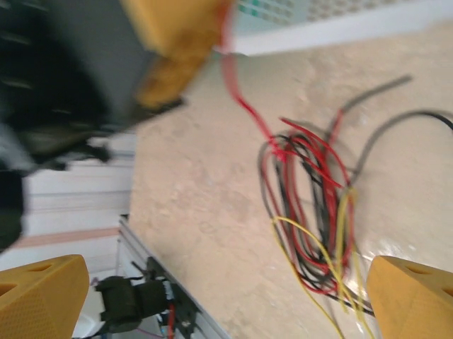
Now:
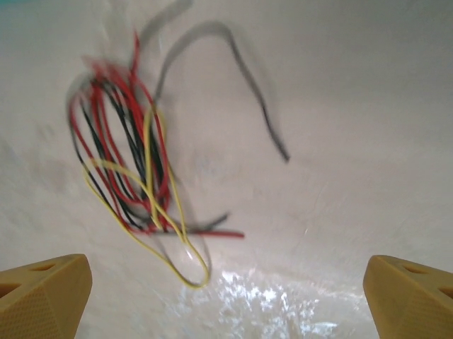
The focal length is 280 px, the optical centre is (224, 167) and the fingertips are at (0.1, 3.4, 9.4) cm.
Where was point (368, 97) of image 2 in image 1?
out of view
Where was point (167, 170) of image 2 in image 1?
[350, 242]
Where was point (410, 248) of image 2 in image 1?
out of view
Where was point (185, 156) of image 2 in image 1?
[372, 233]
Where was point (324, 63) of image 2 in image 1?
out of view
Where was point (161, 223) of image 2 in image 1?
[336, 289]
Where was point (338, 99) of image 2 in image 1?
out of view
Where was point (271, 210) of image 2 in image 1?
out of view
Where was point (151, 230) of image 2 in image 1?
[323, 290]
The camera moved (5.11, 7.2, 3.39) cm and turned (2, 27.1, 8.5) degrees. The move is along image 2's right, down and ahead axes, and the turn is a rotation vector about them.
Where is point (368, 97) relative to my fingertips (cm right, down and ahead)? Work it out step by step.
Same point in image 1: out of view, so can't triangulate
Estimated depth ≈ 19.8 cm
Right of the camera = (x − centre x) × depth / focal length = (368 − 224) × 19.8 / 280 = 10.2 cm
Down from the camera = (y − centre y) × depth / focal length = (97 − 167) × 19.8 / 280 = -5.0 cm
Offset = (right, down, depth) − fingertips = (10.2, -5.0, 19.8) − (0.1, 3.4, 9.4) = (10.1, -8.4, 10.4) cm
Between the fingers? no
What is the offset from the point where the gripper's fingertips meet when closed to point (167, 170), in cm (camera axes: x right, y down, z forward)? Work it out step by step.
Same point in image 1: (350, 242)
Lens distortion: small
With the camera's turn undone = (350, 242) rotated by (-2, -27.1, -8.5) degrees = (220, 237)
Shift in y = 237 − 170 = 67 px
Pixels from centre = 237 − 167 = 70 px
Depth = (focal length × move down − pixels from centre × move ahead) / shift = (280 × 7.2 − 70 × 3.39) / 67 = (2016 − 237.3) / 67 = 1778.7 / 67 = 26.5 cm
Right of the camera = (x − centre x) × depth / focal length = (167 − 224) × 26.5 / 280 = -5.4 cm
Down from the camera = (y − centre y) × depth / focal length = (170 − 167) × 26.5 / 280 = 0.3 cm
Offset = (right, down, depth) − fingertips = (-5.4, 0.3, 26.5) − (0.1, 3.4, 9.4) = (-5.5, -3.1, 17.1) cm
Between the fingers? no
